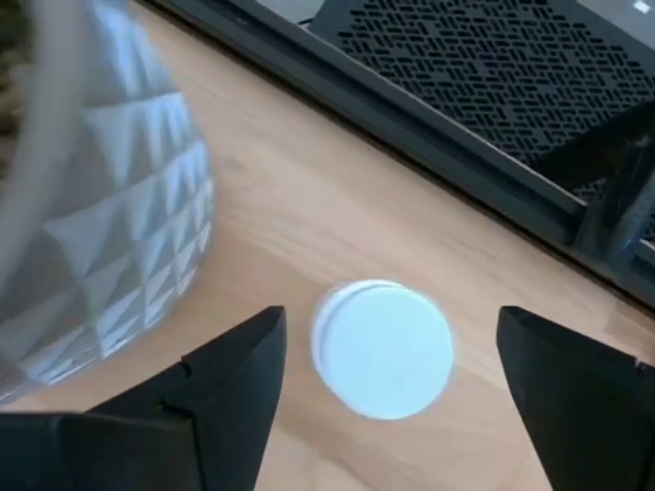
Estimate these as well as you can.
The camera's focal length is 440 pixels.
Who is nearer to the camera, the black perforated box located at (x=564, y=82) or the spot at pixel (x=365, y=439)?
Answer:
Should be the spot at pixel (x=365, y=439).
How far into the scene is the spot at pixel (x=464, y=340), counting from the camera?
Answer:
I'd say 19.0 centimeters.
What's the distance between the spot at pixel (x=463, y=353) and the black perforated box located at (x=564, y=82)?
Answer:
Somewhere around 44.7 centimeters.
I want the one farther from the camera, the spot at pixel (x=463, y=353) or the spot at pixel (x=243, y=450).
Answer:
It's the spot at pixel (x=463, y=353).
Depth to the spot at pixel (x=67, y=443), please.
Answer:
The camera is 3.8 centimeters from the spot at pixel (x=67, y=443).
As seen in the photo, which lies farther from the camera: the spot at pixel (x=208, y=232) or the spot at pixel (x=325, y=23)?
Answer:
The spot at pixel (x=325, y=23), by depth.
